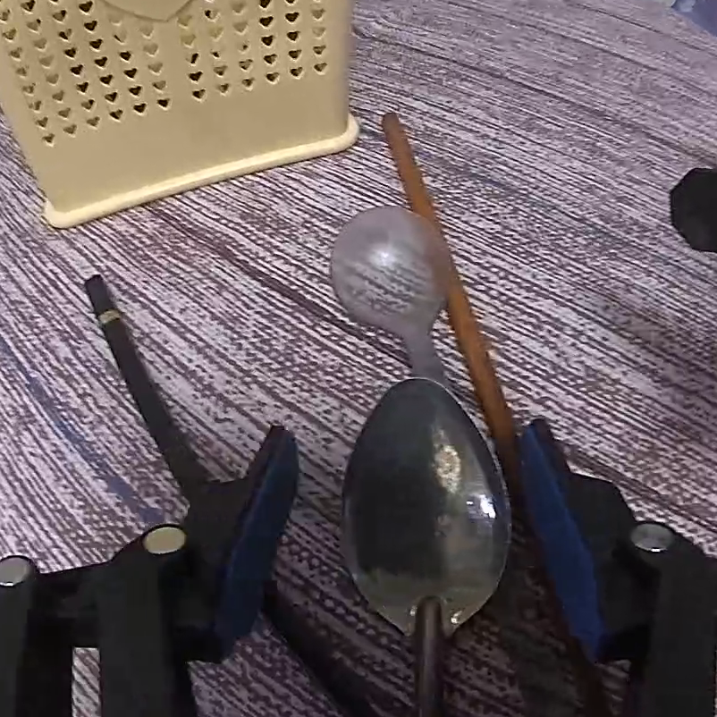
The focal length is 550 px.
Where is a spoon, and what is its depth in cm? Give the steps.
Pixel: (388, 252)
Opposite edges: (338, 299), (444, 295)
Size in the image = √((444 − 338)² + (299 − 295)²) = 106 px
Actual size ≈ 3.0 cm
Depth = focal length × actual size / size in the image = 550 × 3.0 / 106 = 15.6 cm
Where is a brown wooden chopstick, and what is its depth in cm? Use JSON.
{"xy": [458, 304], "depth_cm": 15.6}
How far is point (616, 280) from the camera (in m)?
0.170
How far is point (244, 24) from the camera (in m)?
0.159
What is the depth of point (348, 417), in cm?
13.6
